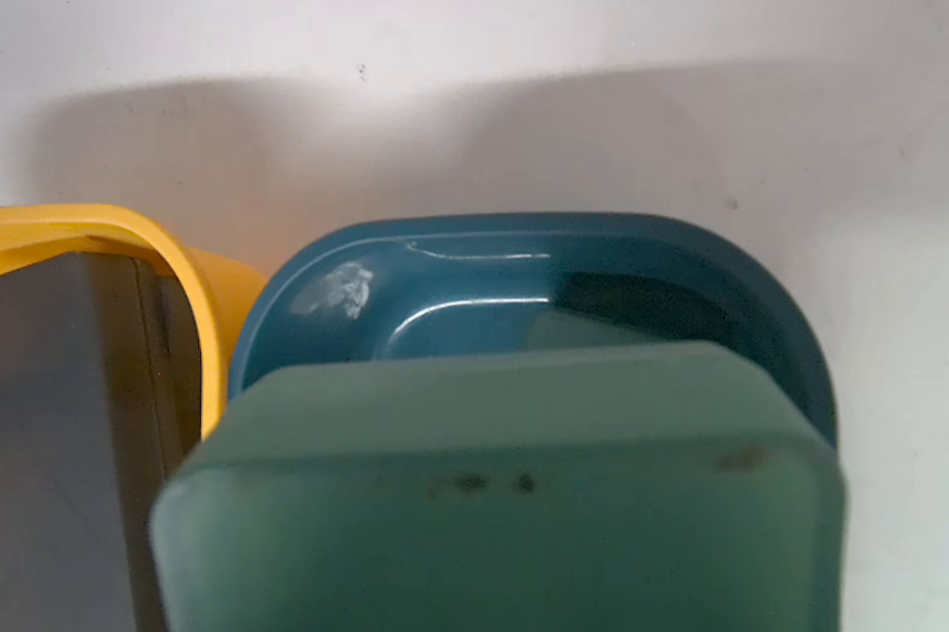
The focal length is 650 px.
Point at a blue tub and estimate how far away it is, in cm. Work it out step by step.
Position in the image: (489, 235)
Edge pixels: (264, 292), (814, 336)
Size in pixels = sqrt((814 - 264)^2 + (336 - 292)^2) = 552 px
Physical size: about 14.4 cm
Depth = focal length * physical size / size in pixels = 650 * 14.4 / 552 = 17.0 cm
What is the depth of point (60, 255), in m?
0.212
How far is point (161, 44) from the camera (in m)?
0.276
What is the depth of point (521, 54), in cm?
23.6
